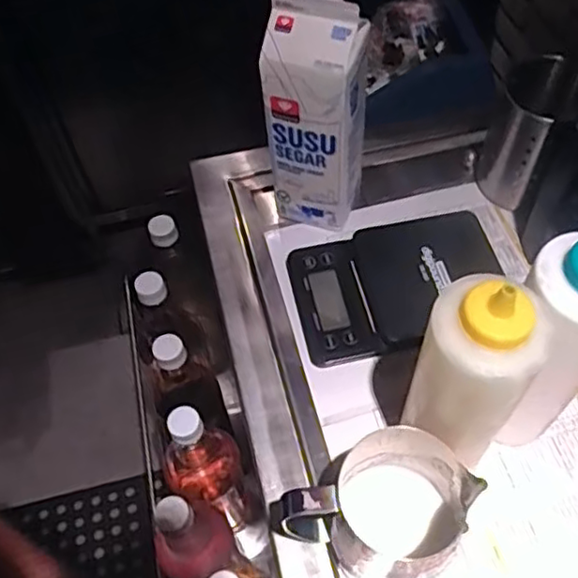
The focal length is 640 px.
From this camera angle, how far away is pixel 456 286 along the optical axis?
369 mm

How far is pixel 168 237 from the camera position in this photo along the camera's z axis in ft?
2.404

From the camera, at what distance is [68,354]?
1607mm

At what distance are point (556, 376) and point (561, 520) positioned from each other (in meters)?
0.151

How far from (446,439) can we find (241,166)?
1.315 feet

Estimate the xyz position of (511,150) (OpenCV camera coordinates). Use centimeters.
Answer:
(22.0, -13.7, 62.3)

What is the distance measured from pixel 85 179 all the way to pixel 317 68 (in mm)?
1313

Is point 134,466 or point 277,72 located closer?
point 277,72

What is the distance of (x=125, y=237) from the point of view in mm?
1755

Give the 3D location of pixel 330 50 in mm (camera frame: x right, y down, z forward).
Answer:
(32, -185, 493)

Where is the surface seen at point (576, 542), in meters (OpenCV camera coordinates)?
(0.221, 0.195, 0.484)

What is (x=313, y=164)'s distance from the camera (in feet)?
1.903

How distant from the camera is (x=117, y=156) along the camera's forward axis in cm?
164.4

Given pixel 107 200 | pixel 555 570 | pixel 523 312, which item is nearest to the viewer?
pixel 523 312

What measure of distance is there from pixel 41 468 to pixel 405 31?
3.885 feet

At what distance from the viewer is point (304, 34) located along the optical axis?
19.50 inches

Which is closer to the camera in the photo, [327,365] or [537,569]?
[537,569]

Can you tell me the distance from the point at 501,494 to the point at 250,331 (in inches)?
10.08

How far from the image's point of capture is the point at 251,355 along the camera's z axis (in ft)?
1.883

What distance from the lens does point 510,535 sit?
488 mm

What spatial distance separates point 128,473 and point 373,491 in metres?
1.049

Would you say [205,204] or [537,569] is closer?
[537,569]

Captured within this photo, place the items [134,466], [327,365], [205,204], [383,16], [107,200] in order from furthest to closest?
[107,200], [134,466], [383,16], [205,204], [327,365]
